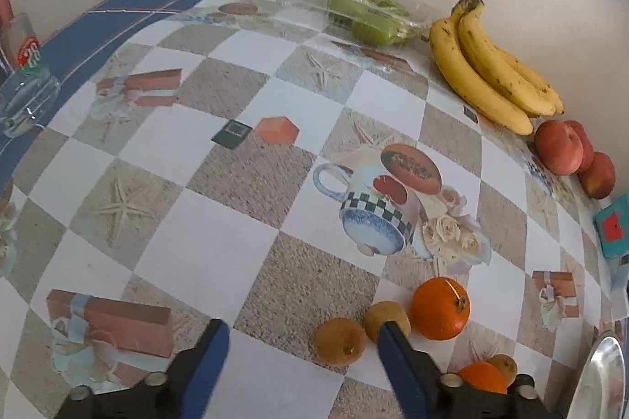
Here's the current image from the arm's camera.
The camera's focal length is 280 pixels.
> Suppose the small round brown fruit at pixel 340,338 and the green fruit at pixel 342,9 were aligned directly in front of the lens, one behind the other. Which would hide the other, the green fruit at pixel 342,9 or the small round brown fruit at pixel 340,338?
the small round brown fruit
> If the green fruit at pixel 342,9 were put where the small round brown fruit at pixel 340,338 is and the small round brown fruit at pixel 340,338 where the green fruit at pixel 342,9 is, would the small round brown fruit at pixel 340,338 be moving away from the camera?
yes
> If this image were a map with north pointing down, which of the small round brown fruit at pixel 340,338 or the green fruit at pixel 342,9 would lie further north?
the small round brown fruit
